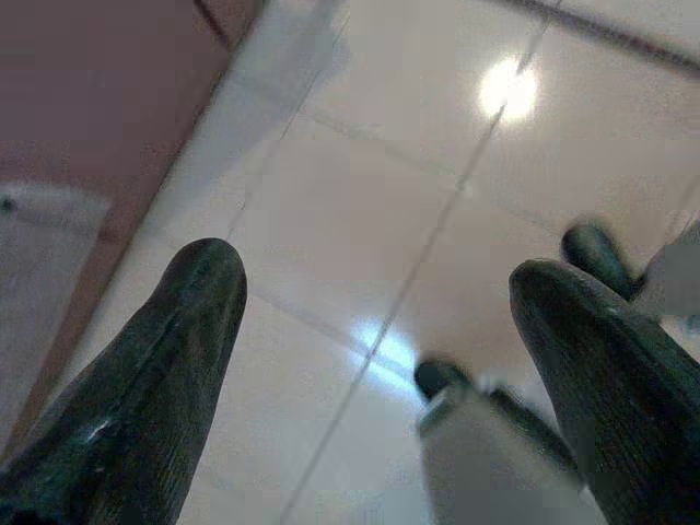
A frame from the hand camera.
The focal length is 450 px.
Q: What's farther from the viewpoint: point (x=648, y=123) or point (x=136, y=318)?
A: point (x=648, y=123)
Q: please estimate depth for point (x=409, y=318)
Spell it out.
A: sixty-seven centimetres
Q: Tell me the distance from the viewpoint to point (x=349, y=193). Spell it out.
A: sixty-nine centimetres
